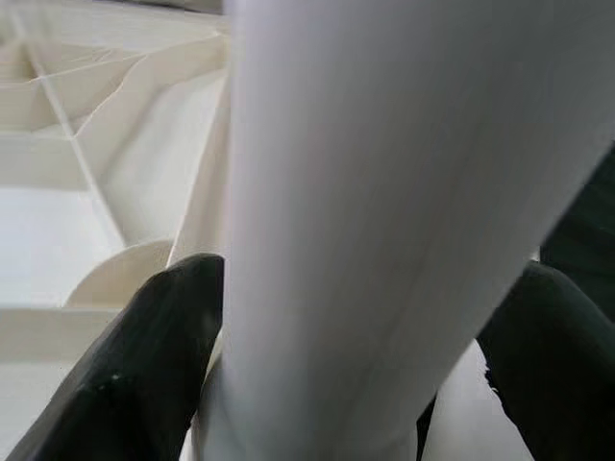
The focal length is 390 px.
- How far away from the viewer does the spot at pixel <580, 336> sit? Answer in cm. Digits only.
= 6.1
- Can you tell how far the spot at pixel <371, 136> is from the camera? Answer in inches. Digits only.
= 1.7
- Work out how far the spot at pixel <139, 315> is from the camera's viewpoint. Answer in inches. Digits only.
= 2.5
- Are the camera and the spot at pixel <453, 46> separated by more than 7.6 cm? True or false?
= False.
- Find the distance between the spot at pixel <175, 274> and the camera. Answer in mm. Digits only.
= 73
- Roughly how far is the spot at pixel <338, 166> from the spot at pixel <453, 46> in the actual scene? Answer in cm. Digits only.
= 1.6
